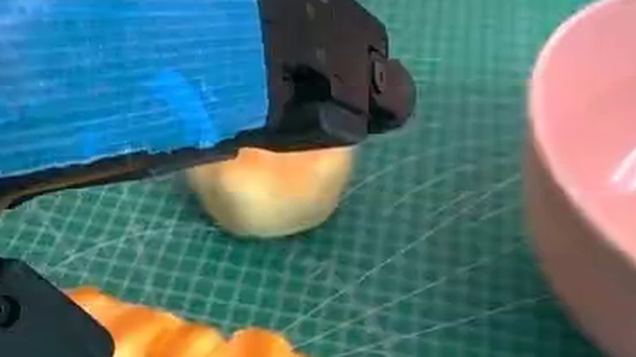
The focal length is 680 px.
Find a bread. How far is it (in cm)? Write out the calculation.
Position in the image: (263, 194)
Edge pixels: (196, 193), (342, 193)
Size in the image = 342 − 196 = 146 px
Physical size ≈ 6.5 cm
Distance = focal length × physical size ÷ size in the image = 680 × 6.5 ÷ 146 = 30.3 cm
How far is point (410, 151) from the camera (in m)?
0.352
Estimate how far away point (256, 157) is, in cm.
28.7
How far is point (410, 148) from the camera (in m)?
0.354
